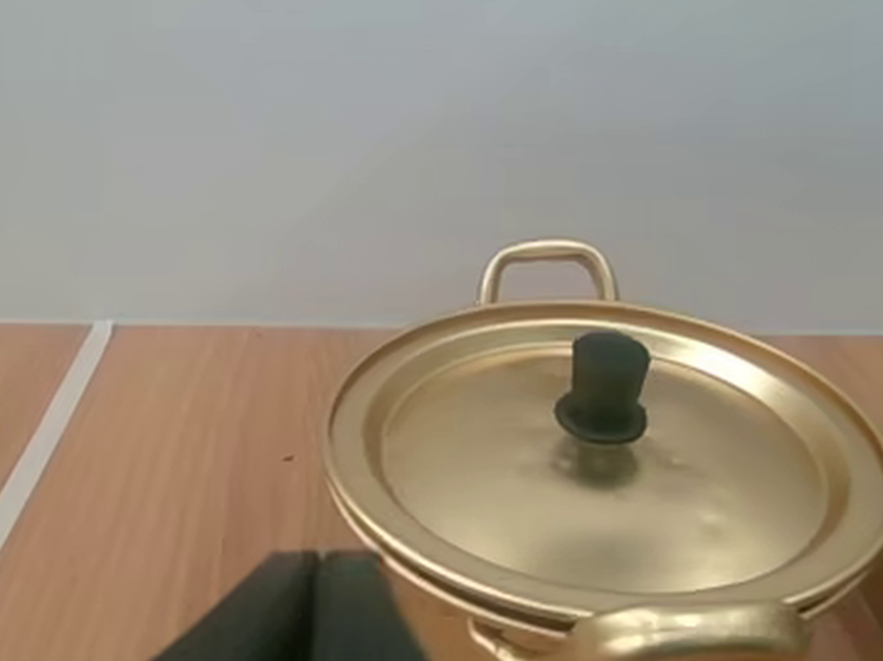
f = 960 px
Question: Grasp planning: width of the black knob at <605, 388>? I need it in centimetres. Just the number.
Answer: 2.1

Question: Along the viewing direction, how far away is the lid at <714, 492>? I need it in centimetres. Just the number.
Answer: 27.0

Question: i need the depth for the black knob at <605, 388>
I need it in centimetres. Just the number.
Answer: 27.8

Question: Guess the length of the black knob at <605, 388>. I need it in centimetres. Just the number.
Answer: 3.4

